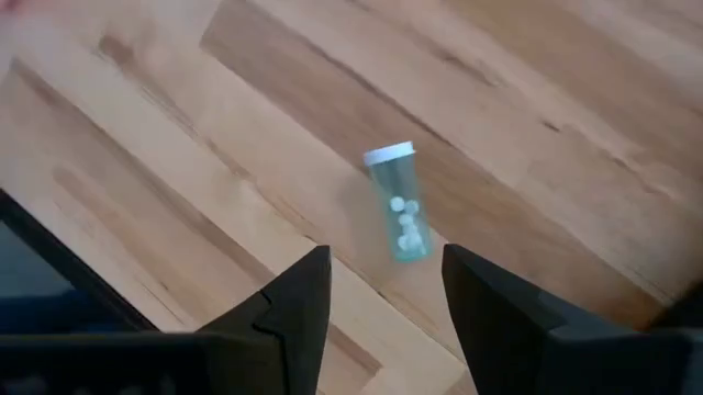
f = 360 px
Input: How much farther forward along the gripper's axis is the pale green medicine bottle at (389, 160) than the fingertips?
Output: Roughly 0.101 meters
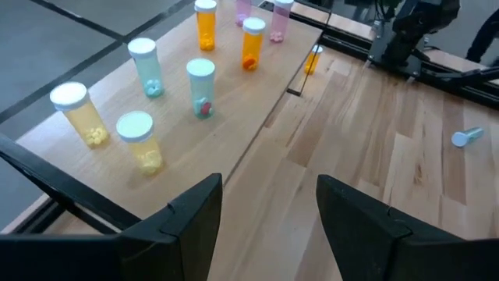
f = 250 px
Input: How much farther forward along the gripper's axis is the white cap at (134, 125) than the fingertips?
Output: Roughly 0.087 meters
